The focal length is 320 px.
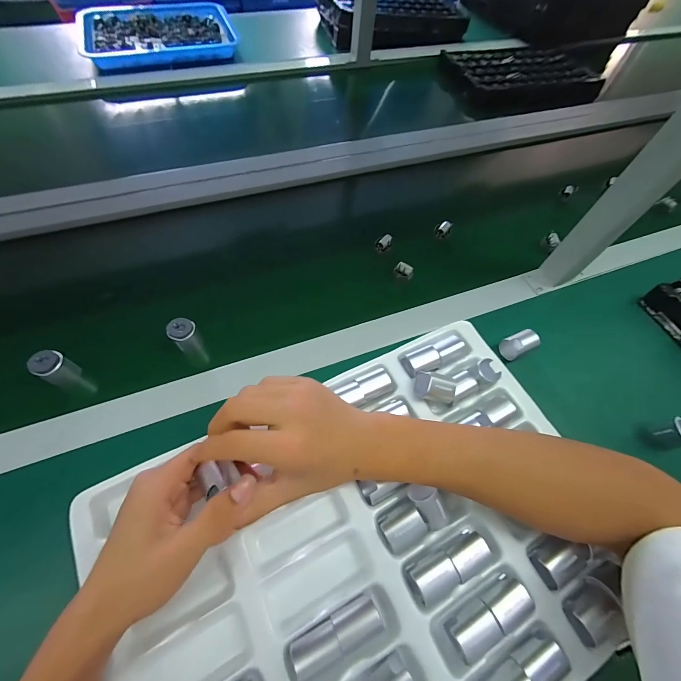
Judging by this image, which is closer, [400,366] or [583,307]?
[400,366]

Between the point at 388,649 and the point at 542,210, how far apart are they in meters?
0.687

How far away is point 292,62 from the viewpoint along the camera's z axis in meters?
0.789

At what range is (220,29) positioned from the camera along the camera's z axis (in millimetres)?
778

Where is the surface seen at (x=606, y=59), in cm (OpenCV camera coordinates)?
(86.3, -91.4, 105.4)

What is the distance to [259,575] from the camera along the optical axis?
27.4 cm

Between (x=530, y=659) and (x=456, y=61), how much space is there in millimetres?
1071

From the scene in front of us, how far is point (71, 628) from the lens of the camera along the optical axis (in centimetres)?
20.6

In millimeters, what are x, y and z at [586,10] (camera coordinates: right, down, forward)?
(704, -942, 927)

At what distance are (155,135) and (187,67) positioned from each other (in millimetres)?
184

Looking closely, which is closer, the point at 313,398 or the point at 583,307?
the point at 313,398

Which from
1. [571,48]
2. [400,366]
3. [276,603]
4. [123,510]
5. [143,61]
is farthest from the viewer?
[571,48]

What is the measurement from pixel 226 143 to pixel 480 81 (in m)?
0.607

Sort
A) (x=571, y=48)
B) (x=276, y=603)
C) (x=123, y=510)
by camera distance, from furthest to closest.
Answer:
(x=571, y=48) → (x=276, y=603) → (x=123, y=510)

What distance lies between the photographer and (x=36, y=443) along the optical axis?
332 millimetres

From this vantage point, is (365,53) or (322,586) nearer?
(322,586)

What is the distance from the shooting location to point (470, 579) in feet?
0.921

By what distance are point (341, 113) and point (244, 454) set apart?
961 millimetres

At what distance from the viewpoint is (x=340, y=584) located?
289 millimetres

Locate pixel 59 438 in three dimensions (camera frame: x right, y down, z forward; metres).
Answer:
(-0.287, 0.100, 0.331)

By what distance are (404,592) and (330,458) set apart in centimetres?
13.8

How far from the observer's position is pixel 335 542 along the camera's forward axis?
295 mm

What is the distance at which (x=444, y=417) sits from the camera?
0.354 m
